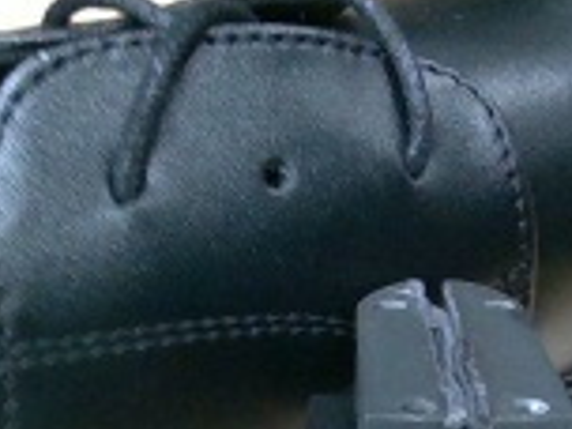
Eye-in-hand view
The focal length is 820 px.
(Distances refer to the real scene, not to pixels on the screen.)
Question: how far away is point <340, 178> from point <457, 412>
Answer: About 3.2 cm.

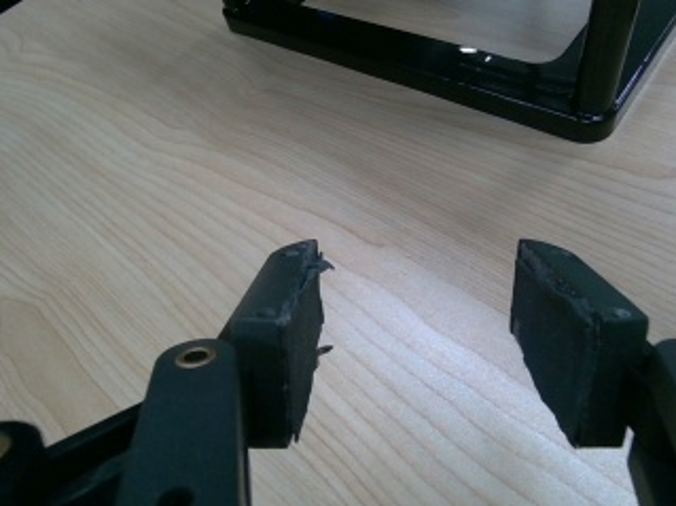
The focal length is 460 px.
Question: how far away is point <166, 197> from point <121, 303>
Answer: About 6.3 cm.

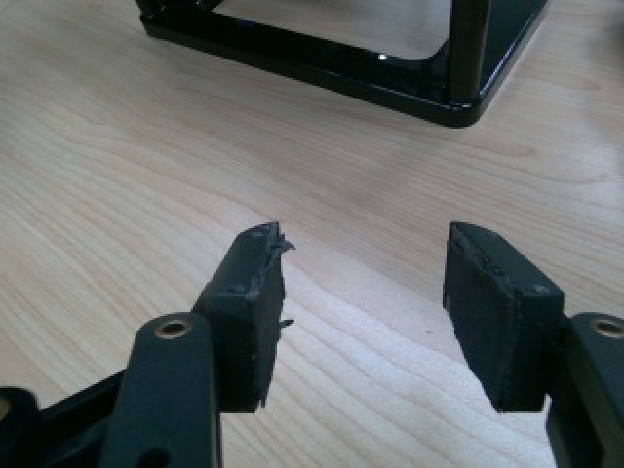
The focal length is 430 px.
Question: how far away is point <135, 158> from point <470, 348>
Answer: About 23.2 cm.

